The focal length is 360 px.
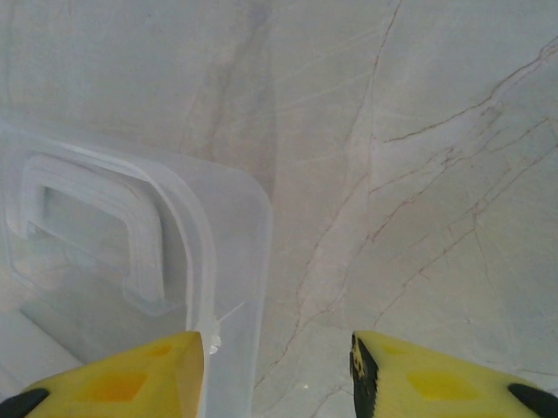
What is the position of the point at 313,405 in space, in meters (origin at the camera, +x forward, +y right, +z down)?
(0.150, 0.014, 0.083)

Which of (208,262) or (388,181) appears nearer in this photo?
(388,181)

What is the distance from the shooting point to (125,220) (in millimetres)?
191

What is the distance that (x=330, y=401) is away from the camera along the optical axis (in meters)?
0.14

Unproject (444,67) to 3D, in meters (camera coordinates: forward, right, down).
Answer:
(0.101, 0.046, -0.039)

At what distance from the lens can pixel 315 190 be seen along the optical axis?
5.08 inches

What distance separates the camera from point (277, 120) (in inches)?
5.17

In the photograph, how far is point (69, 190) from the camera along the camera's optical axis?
0.702 feet

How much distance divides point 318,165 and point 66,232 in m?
0.18

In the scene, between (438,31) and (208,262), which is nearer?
(438,31)

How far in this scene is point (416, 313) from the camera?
0.390 ft

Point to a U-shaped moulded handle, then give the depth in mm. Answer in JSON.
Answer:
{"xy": [91, 226], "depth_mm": 209}

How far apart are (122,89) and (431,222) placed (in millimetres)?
149

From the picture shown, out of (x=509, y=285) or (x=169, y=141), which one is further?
(x=169, y=141)

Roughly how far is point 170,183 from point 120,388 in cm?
10.5

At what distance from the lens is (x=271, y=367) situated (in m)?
0.16

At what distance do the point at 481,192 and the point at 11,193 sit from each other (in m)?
0.30

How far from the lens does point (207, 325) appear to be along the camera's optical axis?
0.540ft

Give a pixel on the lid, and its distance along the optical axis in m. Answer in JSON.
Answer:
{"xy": [229, 250], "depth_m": 0.154}
